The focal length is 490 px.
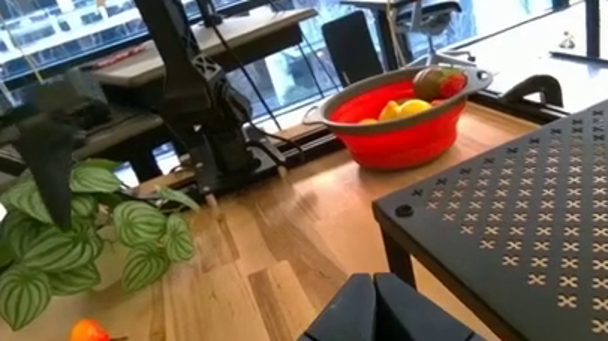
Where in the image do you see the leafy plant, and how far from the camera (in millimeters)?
(84, 243), 501 millimeters

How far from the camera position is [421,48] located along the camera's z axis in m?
3.596

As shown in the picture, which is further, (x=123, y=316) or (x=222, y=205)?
(x=222, y=205)

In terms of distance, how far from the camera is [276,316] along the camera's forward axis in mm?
426

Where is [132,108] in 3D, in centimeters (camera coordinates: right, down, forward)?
(-35.7, -12.8, 105.2)

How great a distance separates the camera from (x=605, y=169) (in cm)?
23.5

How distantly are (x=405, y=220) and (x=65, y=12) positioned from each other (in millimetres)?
3689

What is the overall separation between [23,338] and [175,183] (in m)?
0.313

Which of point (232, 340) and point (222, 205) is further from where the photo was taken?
point (222, 205)

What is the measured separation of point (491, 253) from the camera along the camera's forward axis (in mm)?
203

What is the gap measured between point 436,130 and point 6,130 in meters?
0.422

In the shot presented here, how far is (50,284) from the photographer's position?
47.8cm

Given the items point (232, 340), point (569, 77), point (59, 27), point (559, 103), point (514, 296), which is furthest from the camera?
point (59, 27)

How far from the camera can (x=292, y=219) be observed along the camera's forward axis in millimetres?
580

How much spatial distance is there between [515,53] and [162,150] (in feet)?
10.609

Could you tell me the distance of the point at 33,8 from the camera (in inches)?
131.20

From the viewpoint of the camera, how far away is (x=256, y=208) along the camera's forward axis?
2.077ft

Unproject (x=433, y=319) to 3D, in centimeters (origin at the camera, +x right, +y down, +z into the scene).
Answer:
(2.1, 2.5, 7.7)
